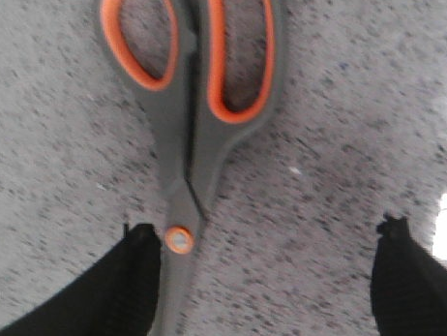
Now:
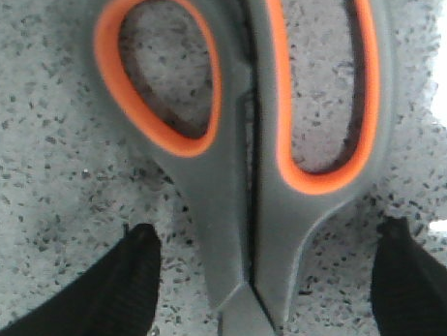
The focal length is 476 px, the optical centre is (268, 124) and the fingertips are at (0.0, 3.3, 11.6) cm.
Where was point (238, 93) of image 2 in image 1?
[187, 51]
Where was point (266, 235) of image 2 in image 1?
[198, 148]
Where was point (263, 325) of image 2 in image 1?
[194, 212]
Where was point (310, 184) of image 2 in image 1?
[228, 116]
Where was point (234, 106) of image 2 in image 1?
[184, 59]
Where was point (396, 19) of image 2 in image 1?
[293, 14]
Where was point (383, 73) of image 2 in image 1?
[276, 45]
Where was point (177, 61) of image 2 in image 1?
[154, 28]
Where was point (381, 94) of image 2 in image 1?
[274, 59]
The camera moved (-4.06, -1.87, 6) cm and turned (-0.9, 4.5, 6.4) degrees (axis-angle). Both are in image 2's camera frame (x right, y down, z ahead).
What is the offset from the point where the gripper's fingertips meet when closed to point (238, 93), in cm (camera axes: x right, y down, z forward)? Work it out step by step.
Same point in image 1: (187, 51)
Lens distortion: small
With the camera's turn undone = (187, 51) rotated by (0.9, -4.5, -6.4) degrees = (139, 54)
Shift in x = 139 - 238 = -99 px
Pixels from centre = 139 - 268 = -129 px
Depth = (focal length × move right - pixels from centre × move ahead) / shift = (476 × (-4.06) - (-129) × 6) / (-99) = (-1932.56 - (-774)) / (-99) = -1158.56 / (-99) = 11.7 cm
Right of the camera = (x - centre x) × depth / focal length = (238 - 268) × 11.7 / 476 = -0.7 cm
Down from the camera = (y - centre y) × depth / focal length = (93 - 124) × 11.7 / 476 = -0.8 cm
From the fingertips = (right, down, depth) - fingertips = (-0.7, -0.8, 11.7) - (0.0, 3.3, 11.6) = (-0.7, -4.1, 0.1) cm
If I closed now, would that point be between the fingertips? no
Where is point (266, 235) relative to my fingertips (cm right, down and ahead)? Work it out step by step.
Same point in image 1: (198, 148)
Lens distortion: small
With the camera's turn undone = (198, 148) rotated by (0.9, -4.5, -6.4) degrees = (162, 151)
Shift in x = 162 - 266 = -104 px
Pixels from centre = 162 - 268 = -106 px
Depth = (focal length × move right - pixels from centre × move ahead) / shift = (476 × (-4.06) - (-106) × 6) / (-104) = (-1932.56 - (-636)) / (-104) = -1296.56 / (-104) = 12.5 cm
Right of the camera = (x - centre x) × depth / focal length = (266 - 268) × 12.5 / 476 = -0.1 cm
Down from the camera = (y - centre y) × depth / focal length = (235 - 124) × 12.5 / 476 = 2.9 cm
From the fingertips = (right, down, depth) - fingertips = (-0.1, 2.9, 12.5) - (0.0, 3.3, 11.6) = (-0.1, -0.4, 0.9) cm
If I closed now, would that point be between the fingertips? maybe
